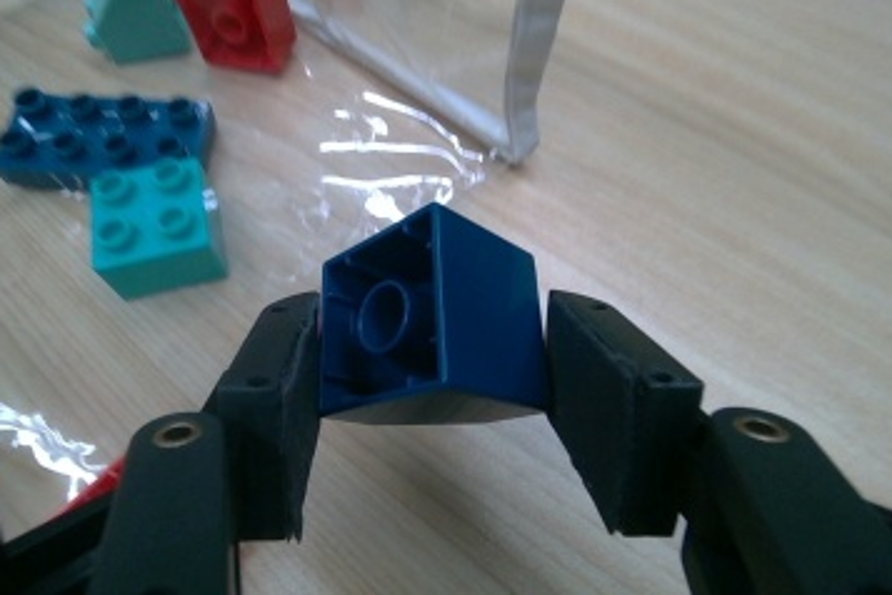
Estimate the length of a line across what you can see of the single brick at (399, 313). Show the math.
Physical span ~ 4.0 cm
Edges: (318, 313), (538, 313)
Span in pixels = 538 - 318 = 220 px
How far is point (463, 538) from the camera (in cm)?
13.0
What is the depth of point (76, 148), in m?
0.165
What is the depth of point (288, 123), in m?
0.191
